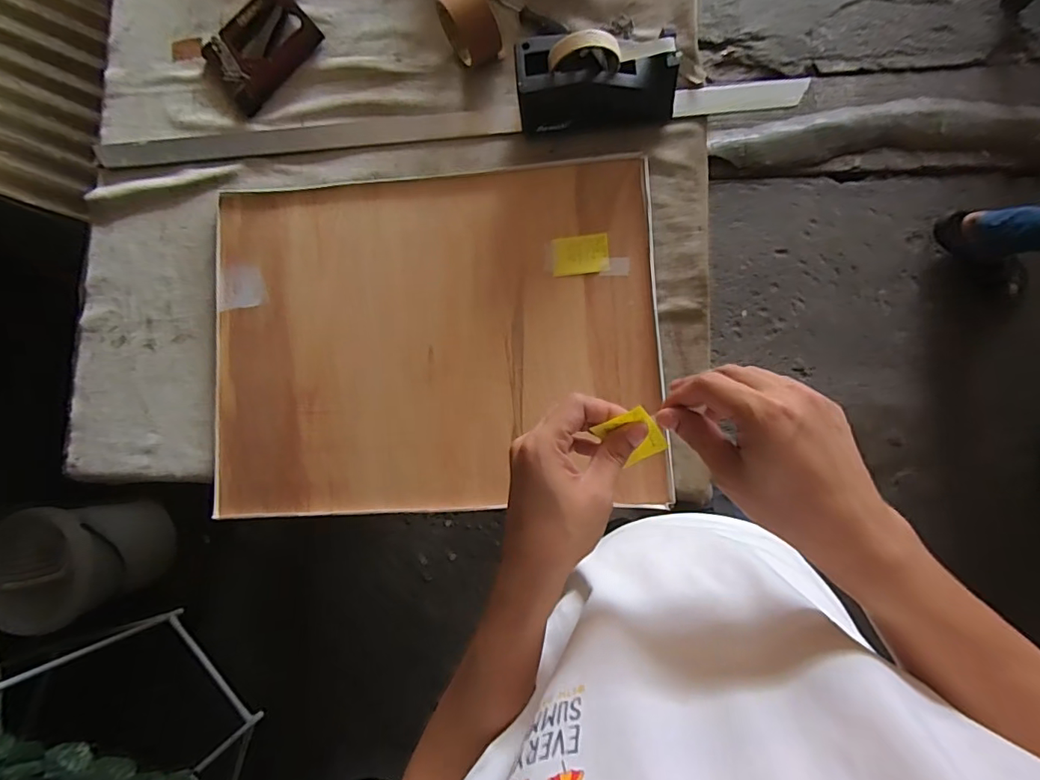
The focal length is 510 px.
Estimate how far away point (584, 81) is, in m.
0.605
